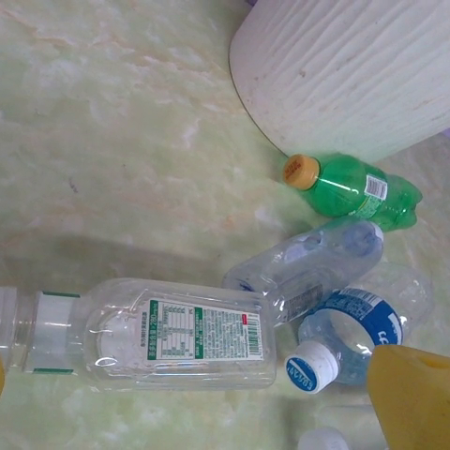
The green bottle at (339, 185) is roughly five centimetres across.
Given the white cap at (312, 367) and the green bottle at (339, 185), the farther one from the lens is the green bottle.
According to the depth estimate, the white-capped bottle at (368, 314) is twenty-seven centimetres from the camera.
